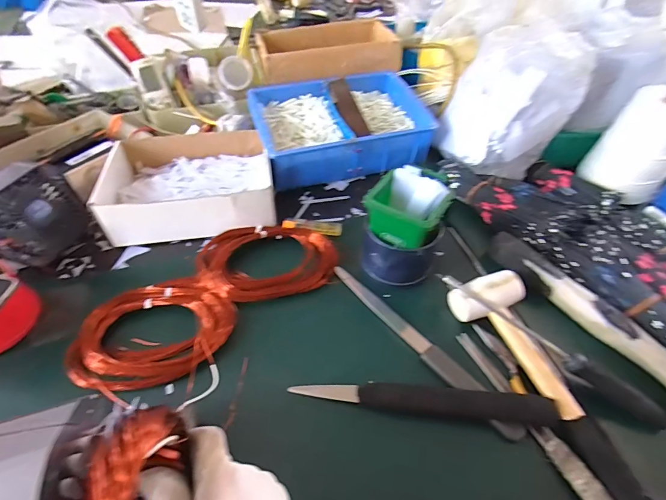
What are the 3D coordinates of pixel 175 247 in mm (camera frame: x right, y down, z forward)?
(-237, -4, 552)

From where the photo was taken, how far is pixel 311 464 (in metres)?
0.36

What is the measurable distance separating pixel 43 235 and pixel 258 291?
325 mm

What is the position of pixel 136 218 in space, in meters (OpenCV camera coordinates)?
(-0.280, -0.045, 0.523)

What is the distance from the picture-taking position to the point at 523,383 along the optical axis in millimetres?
399

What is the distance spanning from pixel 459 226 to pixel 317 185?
0.25 m

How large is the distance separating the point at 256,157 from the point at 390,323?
1.249 feet

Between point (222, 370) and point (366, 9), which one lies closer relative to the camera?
point (222, 370)

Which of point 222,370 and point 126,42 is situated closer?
point 222,370

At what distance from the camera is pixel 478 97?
23.76 inches

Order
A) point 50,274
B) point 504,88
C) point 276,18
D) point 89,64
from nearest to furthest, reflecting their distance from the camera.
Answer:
point 50,274 < point 504,88 < point 89,64 < point 276,18

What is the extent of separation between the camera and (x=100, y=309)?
0.45 meters

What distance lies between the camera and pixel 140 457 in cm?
20.4

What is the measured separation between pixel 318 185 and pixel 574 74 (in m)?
0.41

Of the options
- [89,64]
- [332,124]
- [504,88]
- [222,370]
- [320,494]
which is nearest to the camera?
[320,494]

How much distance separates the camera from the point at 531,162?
1.991 ft

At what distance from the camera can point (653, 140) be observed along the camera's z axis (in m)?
0.55

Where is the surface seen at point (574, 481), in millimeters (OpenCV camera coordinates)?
(220, 211, 336)

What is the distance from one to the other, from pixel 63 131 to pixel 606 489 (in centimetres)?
92.2

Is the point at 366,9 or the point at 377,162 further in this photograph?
the point at 366,9

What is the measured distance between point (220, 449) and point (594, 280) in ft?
1.56

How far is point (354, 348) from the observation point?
1.429ft

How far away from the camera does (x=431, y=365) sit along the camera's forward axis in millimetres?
414
